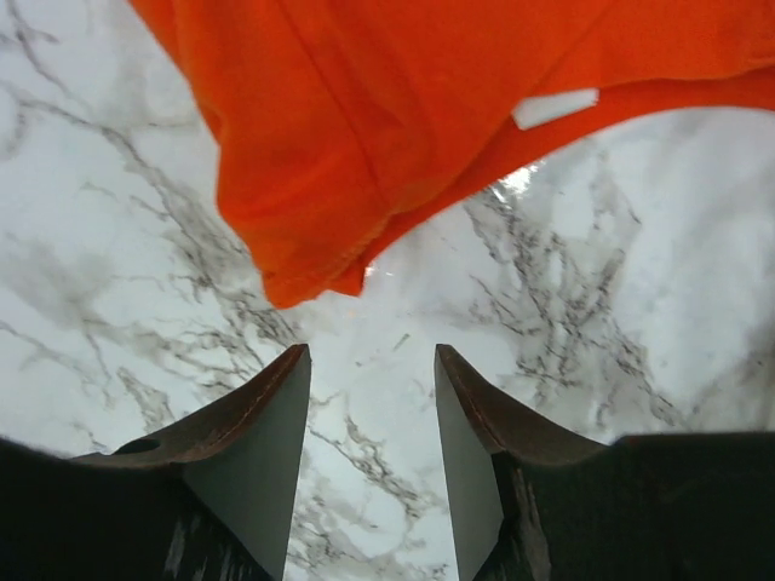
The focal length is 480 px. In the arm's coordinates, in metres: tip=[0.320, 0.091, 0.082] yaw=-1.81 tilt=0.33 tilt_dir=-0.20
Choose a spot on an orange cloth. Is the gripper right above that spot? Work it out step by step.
Orange cloth: at (359, 115)
Where the gripper would land: (377, 259)
Error right in the image ≈ -0.003 m
Error up in the image ≈ 0.064 m
Image right, in the arm's axes = (cos(yaw), sin(yaw)) = (cos(-1.81), sin(-1.81)) = (-0.237, -0.972)
Image up, in the arm's axes = (-sin(yaw), cos(yaw)) = (0.972, -0.237)
Move = error right × image right + error up × image up = -0.003 × (-0.237, -0.972) + 0.064 × (0.972, -0.237) = (0.063, -0.012) m
New position = tip + move = (0.320, 0.091) + (0.063, -0.012) = (0.383, 0.079) m
Length of the move = √(0.063² + (-0.012)²) = 0.064 m
Lined up (within 0.02 m)? 0.064 ≥ 0.02, so no
